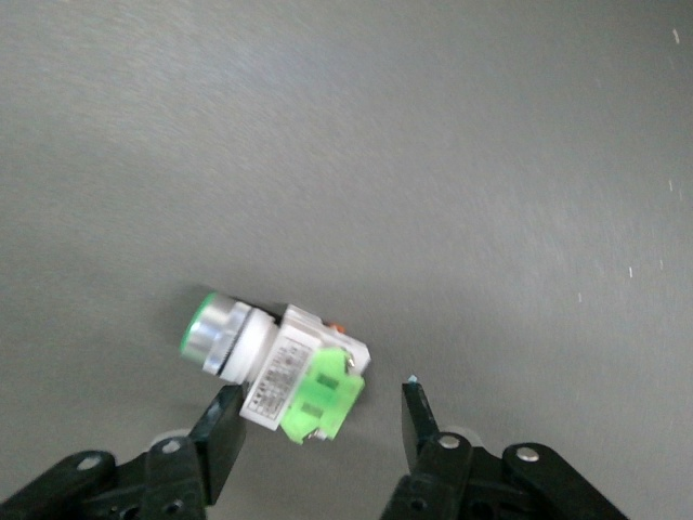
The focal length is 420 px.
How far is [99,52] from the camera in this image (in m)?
0.15

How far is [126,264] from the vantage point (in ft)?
0.52

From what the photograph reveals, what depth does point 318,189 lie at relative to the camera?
0.532 ft

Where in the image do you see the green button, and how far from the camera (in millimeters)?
(276, 363), 151 millimeters

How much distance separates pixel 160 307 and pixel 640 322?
0.20 m

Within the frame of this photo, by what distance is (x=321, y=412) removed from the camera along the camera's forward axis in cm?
15.7

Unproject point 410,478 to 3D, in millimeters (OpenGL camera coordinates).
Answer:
(13, -47, -92)

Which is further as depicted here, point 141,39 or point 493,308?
point 493,308

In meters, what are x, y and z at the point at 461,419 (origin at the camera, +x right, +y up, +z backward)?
(0.049, -0.067, -0.182)

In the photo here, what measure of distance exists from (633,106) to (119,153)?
20.3cm

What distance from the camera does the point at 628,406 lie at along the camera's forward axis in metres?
0.19

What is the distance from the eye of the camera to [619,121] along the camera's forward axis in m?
0.17

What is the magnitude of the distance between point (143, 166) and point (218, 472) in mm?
110

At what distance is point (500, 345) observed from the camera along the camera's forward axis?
17.9 cm

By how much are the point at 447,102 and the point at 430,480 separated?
0.437 feet

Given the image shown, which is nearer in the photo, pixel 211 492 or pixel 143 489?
pixel 143 489

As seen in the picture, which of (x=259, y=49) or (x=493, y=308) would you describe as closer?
(x=259, y=49)

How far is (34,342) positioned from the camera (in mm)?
159
